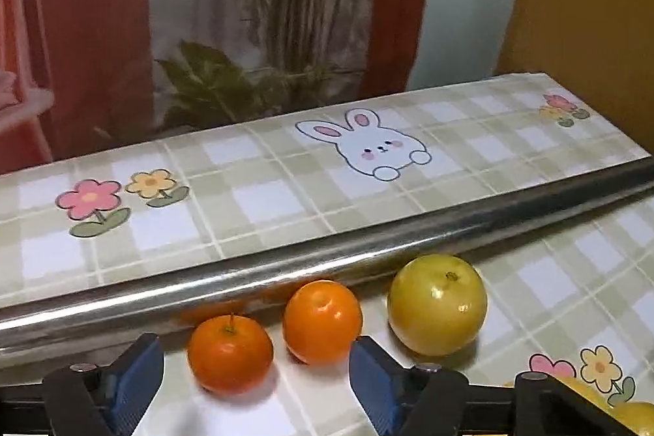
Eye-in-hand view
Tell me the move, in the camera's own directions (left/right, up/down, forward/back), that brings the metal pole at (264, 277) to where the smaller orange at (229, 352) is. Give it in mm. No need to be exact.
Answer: 14 to the left, 26 down, 27 back
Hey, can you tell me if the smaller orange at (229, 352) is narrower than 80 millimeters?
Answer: Yes.
